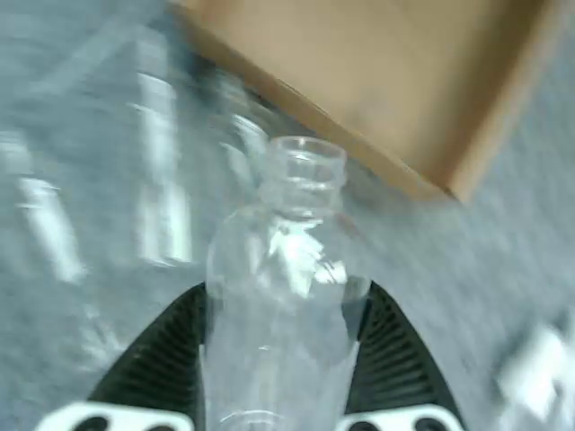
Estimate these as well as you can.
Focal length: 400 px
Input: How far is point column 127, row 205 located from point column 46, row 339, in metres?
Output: ~0.077 metres
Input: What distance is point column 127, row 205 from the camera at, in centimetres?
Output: ~21.1 centimetres
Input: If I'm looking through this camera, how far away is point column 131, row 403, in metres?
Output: ~0.079 metres
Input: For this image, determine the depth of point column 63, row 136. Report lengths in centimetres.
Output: ~20.9 centimetres
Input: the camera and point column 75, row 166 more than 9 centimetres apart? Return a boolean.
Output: True
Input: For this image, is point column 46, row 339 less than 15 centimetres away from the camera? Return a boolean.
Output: False
